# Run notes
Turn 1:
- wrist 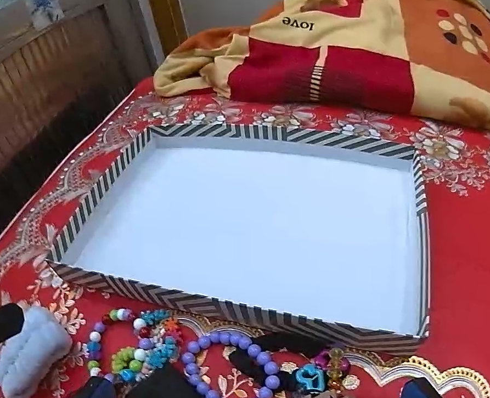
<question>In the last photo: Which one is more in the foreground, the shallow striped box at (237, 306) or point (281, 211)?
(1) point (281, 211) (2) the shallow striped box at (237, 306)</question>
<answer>(2) the shallow striped box at (237, 306)</answer>
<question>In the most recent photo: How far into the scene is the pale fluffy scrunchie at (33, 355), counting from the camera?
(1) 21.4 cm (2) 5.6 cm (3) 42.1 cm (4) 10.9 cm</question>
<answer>(1) 21.4 cm</answer>
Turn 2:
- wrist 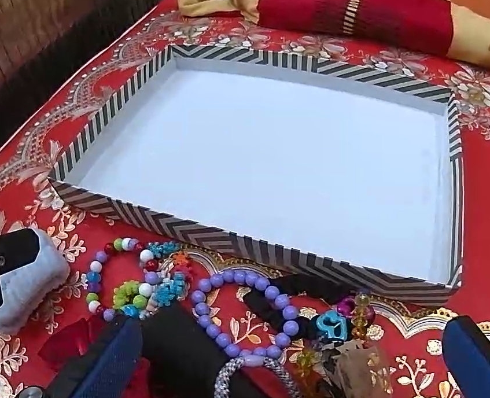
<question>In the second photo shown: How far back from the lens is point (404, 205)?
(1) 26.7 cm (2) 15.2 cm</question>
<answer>(1) 26.7 cm</answer>
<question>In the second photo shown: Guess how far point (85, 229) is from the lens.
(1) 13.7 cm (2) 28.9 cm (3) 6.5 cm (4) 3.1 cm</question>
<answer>(2) 28.9 cm</answer>
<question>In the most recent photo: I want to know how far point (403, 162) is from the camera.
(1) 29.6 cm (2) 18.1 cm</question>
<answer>(1) 29.6 cm</answer>
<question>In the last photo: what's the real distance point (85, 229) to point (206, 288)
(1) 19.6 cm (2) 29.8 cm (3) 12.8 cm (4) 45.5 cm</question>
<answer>(3) 12.8 cm</answer>
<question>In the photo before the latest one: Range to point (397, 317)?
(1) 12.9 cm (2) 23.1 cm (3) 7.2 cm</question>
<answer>(2) 23.1 cm</answer>
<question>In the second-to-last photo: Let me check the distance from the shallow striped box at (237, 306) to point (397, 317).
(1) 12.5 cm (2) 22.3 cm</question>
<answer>(1) 12.5 cm</answer>
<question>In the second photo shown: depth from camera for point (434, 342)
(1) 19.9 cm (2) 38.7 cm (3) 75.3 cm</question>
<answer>(1) 19.9 cm</answer>
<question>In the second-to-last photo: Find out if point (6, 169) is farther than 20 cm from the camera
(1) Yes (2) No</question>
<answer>(1) Yes</answer>
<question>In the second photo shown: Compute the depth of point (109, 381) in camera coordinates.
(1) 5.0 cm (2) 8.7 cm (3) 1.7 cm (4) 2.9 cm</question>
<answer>(2) 8.7 cm</answer>
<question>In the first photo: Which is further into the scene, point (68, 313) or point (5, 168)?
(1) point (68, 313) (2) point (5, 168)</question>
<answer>(2) point (5, 168)</answer>
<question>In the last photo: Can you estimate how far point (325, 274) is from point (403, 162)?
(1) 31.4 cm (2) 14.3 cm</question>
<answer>(2) 14.3 cm</answer>
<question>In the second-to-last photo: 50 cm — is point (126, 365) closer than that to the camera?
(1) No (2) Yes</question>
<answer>(2) Yes</answer>
